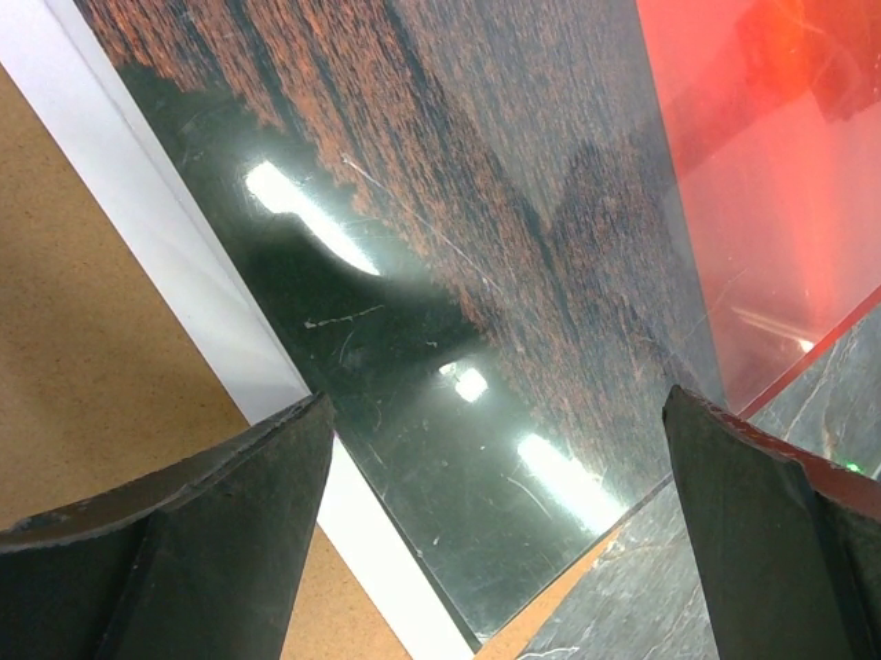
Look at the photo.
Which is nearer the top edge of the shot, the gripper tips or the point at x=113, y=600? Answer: the gripper tips
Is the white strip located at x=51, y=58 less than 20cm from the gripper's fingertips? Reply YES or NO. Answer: YES
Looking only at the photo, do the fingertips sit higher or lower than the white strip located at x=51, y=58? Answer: lower
